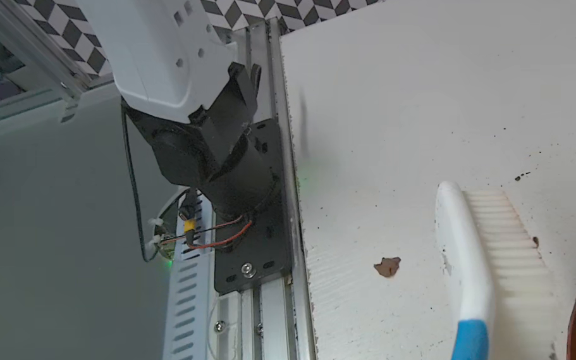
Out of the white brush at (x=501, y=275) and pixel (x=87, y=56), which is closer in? the white brush at (x=501, y=275)
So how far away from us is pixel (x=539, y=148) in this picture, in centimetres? approx. 35.1 cm
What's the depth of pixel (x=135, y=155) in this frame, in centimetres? approx. 56.6 cm
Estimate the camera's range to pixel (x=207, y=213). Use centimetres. approx. 46.9 cm
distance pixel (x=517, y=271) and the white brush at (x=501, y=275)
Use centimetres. approx. 0.5 cm
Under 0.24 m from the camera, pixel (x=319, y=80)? no
